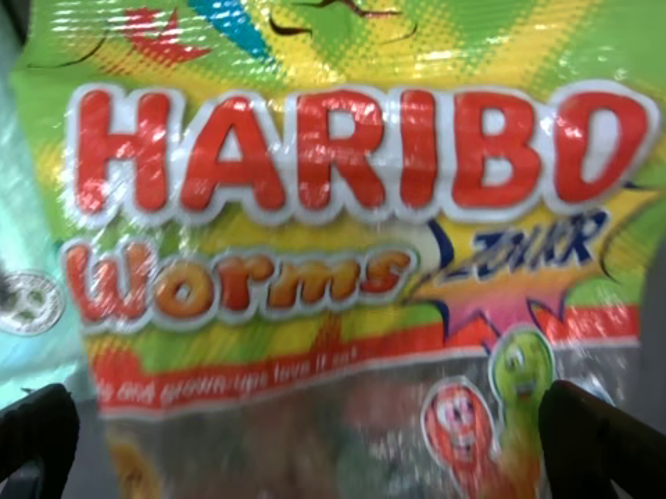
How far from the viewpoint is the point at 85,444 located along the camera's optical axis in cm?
12.3

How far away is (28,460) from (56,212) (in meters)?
0.044

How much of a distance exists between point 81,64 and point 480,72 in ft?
0.257

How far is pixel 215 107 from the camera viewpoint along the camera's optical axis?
82mm

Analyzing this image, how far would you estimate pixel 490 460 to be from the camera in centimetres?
10.2

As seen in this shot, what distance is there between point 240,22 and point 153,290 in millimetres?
55

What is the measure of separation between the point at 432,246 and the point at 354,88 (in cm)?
3.4

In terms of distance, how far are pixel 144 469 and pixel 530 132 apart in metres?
0.100

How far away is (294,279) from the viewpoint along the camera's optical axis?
0.084 meters

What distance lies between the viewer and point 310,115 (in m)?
0.083

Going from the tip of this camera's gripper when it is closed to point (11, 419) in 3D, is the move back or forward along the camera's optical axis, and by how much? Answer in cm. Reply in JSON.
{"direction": "back", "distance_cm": 2.3}

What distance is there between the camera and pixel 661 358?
0.378 feet

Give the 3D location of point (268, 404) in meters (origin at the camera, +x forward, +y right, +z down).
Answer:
(0.091, -0.013, 0.032)

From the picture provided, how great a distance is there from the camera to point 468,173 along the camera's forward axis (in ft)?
0.283

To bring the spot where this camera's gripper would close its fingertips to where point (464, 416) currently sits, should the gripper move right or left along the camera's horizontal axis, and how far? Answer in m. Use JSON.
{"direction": "right", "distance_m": 0.035}

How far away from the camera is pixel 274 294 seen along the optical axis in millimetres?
84

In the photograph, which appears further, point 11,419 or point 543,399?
point 543,399

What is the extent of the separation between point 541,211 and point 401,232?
0.095 feet

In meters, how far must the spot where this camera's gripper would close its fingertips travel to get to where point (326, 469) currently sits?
0.017

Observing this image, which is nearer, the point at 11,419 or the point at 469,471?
the point at 11,419

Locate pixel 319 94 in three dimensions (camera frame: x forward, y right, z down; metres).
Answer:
(0.084, -0.003, -0.029)

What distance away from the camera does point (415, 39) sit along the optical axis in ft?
0.293

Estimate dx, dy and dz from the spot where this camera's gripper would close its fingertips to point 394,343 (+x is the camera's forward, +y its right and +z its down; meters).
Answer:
(0.003, 0.019, -0.014)

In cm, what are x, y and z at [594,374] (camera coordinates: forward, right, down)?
(10.9, 6.2, 3.0)
